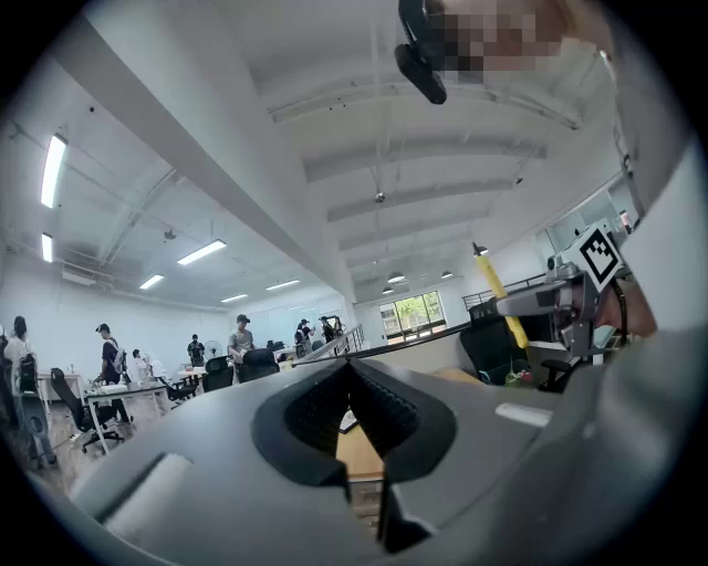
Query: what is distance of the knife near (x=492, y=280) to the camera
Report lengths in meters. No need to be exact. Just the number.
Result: 0.20
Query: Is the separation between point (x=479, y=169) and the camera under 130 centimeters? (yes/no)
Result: no
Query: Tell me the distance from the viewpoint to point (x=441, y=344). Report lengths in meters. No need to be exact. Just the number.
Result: 1.16
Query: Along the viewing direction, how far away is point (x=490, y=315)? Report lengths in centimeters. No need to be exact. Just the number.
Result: 98
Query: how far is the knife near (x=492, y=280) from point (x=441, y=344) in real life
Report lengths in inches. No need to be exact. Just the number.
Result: 47
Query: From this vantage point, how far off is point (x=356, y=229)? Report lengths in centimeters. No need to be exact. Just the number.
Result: 475
